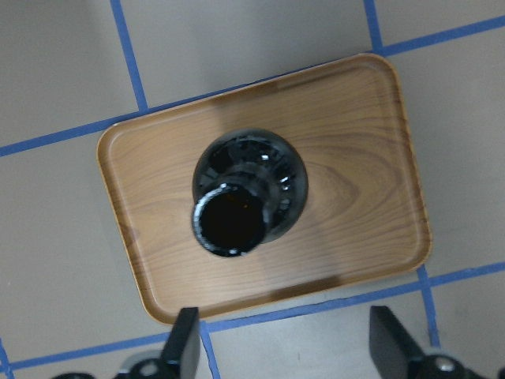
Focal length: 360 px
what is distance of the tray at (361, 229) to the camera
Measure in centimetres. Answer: Approximately 37.9 cm.
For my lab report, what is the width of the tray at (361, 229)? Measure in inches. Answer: Around 12.4 in, I'd say.
